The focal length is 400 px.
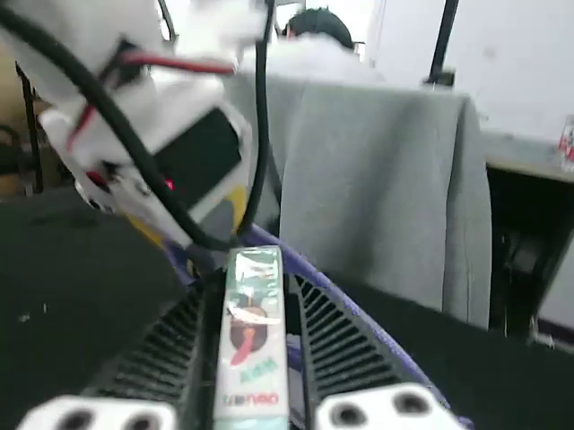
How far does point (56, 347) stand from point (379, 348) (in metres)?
0.336

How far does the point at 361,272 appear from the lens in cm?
59.7

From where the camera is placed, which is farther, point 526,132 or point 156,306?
point 526,132

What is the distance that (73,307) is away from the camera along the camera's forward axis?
380mm

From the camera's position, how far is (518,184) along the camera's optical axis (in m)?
1.300

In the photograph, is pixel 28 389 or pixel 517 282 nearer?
pixel 28 389

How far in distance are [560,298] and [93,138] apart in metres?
1.530

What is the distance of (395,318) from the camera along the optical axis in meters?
0.405

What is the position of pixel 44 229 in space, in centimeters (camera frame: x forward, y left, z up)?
(50.3, 30.9, -1.8)

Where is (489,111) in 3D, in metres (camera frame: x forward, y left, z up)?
(1.710, -0.824, 0.438)

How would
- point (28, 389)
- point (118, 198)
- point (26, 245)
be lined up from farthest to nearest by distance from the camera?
point (26, 245), point (28, 389), point (118, 198)

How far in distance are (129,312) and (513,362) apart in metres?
0.354

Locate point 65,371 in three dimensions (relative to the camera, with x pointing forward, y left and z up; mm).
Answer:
(314, 176, -121)

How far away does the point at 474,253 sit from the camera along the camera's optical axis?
1.738 ft

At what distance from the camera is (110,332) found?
35.6 cm

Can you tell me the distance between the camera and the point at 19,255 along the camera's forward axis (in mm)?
448

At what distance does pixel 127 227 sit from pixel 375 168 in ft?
1.115

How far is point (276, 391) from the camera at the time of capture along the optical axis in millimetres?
93

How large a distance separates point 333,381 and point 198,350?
0.105 ft

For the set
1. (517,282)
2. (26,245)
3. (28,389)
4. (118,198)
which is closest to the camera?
(118,198)

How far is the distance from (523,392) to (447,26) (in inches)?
38.63

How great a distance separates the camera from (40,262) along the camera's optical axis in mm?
441

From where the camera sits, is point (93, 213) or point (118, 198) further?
point (93, 213)
